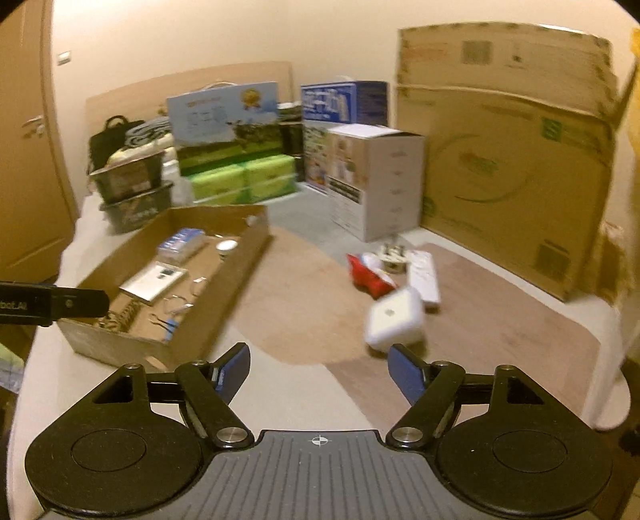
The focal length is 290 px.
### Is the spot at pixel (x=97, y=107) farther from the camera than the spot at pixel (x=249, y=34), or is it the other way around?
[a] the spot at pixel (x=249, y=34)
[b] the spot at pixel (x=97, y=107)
a

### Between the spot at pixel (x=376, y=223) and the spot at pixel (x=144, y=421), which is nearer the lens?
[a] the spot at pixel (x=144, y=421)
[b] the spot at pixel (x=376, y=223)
a

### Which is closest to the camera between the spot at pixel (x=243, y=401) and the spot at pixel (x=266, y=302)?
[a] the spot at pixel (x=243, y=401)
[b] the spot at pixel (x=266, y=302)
a

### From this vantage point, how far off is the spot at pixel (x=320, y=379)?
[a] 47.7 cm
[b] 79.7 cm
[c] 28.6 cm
c

